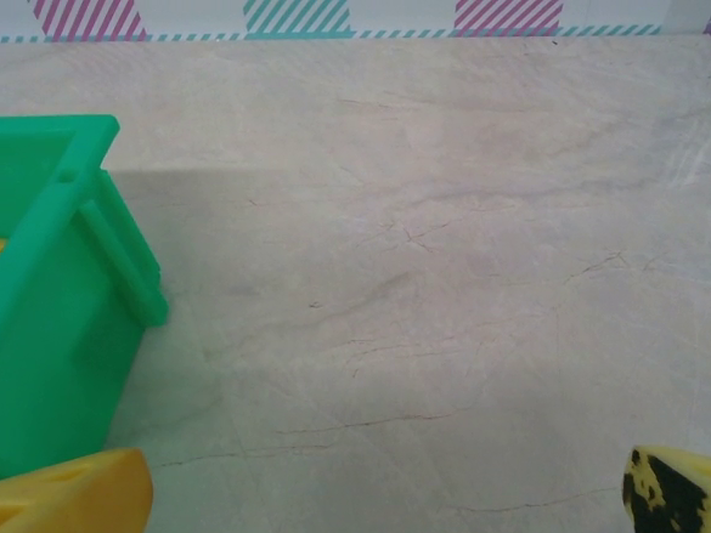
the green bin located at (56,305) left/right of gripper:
Left.
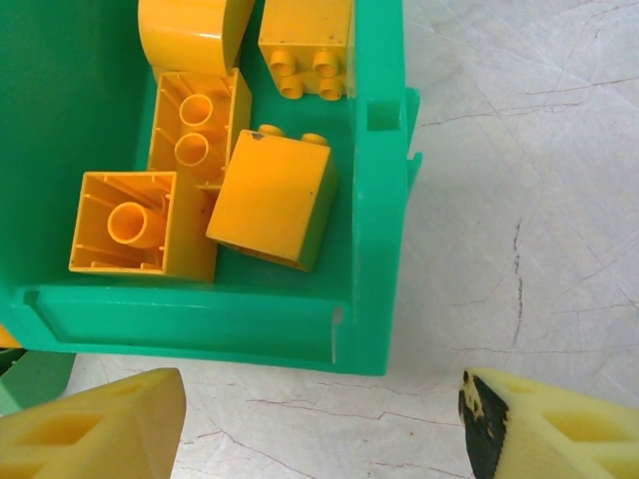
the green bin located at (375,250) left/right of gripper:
Right.
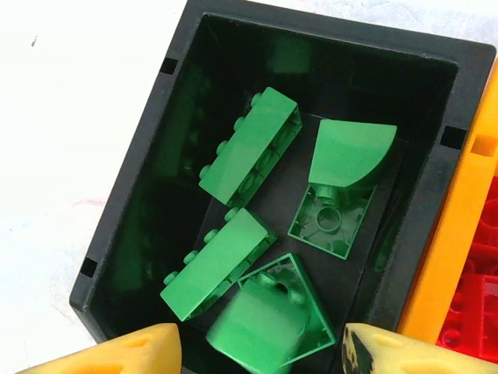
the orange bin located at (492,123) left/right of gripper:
Right.
